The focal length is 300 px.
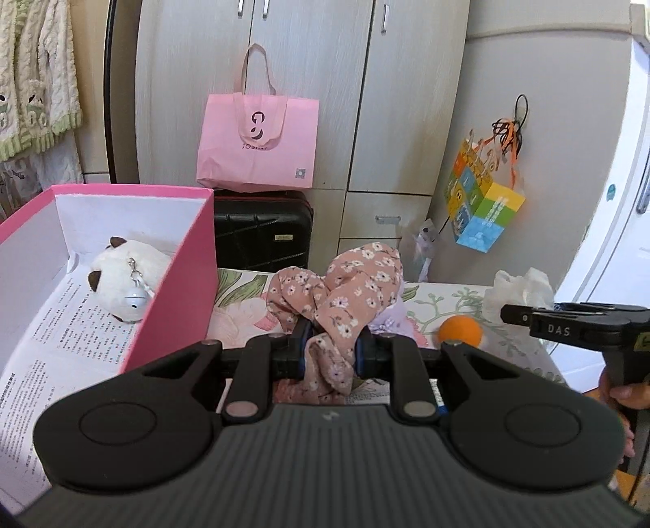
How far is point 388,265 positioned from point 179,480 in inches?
5.31

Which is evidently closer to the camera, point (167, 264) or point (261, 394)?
point (261, 394)

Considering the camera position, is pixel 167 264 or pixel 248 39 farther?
pixel 248 39

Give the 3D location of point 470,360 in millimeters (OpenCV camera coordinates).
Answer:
(45, 35, 83)

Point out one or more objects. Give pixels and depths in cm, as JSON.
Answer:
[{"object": "pink floral cloth", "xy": [345, 293], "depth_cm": 13.2}, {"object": "white plush toy", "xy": [121, 280], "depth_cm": 20.5}, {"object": "pink box", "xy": [178, 284], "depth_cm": 16.9}, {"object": "pouf", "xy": [519, 288], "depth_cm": 24.5}]

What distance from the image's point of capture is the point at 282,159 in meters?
0.77

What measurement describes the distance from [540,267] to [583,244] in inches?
5.32

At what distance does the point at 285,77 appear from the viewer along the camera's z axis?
77.5 centimetres

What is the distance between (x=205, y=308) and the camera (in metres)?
0.24

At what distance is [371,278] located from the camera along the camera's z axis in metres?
0.14

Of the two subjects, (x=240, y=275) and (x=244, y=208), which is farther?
(x=244, y=208)

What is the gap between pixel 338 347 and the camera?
0.12 meters

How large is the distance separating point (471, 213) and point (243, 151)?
60.0 centimetres

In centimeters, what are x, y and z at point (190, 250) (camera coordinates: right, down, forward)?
(-9.5, 0.0, 19.4)

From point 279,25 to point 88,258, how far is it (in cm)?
78.0

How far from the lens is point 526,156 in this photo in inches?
24.45

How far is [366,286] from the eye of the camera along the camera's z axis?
0.14 meters

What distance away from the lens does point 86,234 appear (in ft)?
0.83
